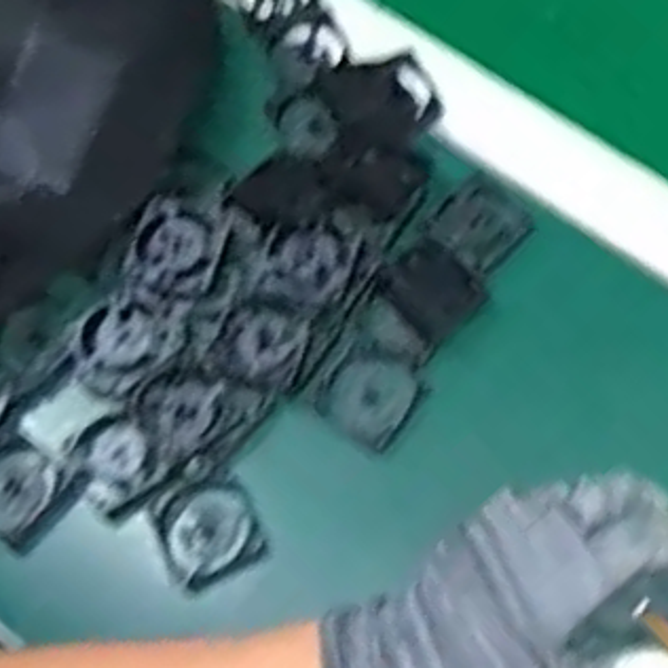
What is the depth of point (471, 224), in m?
0.562
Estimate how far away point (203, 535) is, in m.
0.506
